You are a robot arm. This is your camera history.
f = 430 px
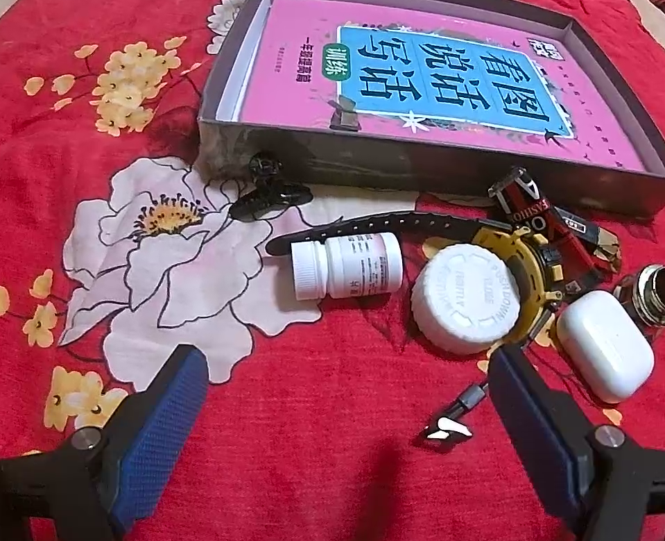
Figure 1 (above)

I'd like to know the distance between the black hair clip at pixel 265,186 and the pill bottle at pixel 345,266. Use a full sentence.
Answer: The vector from the black hair clip at pixel 265,186 to the pill bottle at pixel 345,266 has a length of 6.2 cm.
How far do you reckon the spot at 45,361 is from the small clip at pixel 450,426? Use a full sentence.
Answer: The actual distance between the spot at 45,361 and the small clip at pixel 450,426 is close to 17.3 cm.
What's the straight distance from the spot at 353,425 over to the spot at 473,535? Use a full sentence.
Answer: The direct distance between the spot at 353,425 and the spot at 473,535 works out to 6.8 cm.
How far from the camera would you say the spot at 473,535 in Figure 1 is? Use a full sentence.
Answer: Judging by eye, the spot at 473,535 in Figure 1 is 13.9 cm from the camera.
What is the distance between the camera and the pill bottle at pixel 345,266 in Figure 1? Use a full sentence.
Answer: The pill bottle at pixel 345,266 in Figure 1 lies at roughly 17.8 cm from the camera.
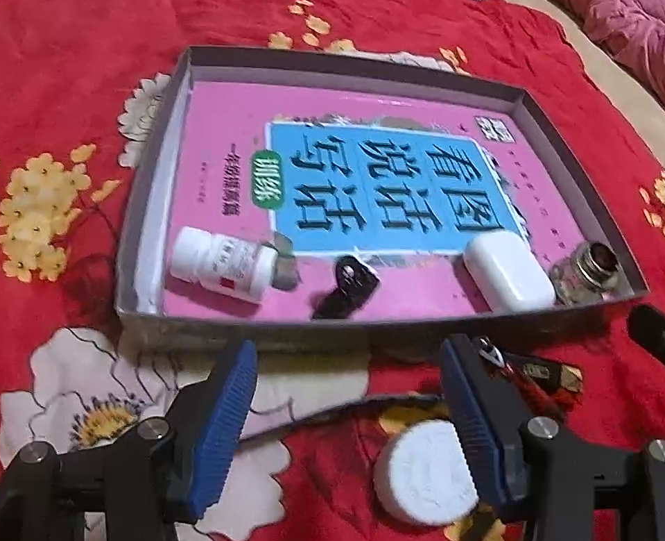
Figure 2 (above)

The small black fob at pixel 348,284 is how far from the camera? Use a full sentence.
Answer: In camera coordinates, the small black fob at pixel 348,284 has a depth of 19.6 cm.
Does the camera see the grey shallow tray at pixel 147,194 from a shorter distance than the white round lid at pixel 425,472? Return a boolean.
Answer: false
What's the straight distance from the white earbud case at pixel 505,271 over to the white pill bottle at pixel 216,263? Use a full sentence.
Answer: The estimated distance from the white pill bottle at pixel 216,263 to the white earbud case at pixel 505,271 is 15.1 cm.
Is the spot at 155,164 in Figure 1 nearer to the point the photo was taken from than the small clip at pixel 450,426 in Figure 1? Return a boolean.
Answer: false
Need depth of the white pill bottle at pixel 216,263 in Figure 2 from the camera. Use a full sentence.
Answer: In camera coordinates, the white pill bottle at pixel 216,263 in Figure 2 has a depth of 18.5 cm.
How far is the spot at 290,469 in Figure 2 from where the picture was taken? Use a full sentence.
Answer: The estimated depth of the spot at 290,469 in Figure 2 from the camera is 17.1 cm.
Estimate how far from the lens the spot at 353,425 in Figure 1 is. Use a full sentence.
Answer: The distance between the lens and the spot at 353,425 in Figure 1 is 16.0 cm.
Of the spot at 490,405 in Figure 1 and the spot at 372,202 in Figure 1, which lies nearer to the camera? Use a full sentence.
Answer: Of the spot at 490,405 in Figure 1 and the spot at 372,202 in Figure 1, the camera is closer to the spot at 490,405 in Figure 1.
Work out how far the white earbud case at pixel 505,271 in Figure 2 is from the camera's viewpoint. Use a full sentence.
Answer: The white earbud case at pixel 505,271 in Figure 2 is at a depth of 22.1 cm.
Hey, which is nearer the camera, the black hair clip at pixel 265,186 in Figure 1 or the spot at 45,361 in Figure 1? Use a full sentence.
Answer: For the black hair clip at pixel 265,186 in Figure 1 versus the spot at 45,361 in Figure 1, closer to the camera is the spot at 45,361 in Figure 1.
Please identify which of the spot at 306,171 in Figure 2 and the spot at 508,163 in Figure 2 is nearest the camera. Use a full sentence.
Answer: Between the spot at 306,171 in Figure 2 and the spot at 508,163 in Figure 2, the lens is nearest to the spot at 306,171 in Figure 2.
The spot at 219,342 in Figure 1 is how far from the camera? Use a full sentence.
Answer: Seen from the camera, the spot at 219,342 in Figure 1 lies at a depth of 17.1 cm.
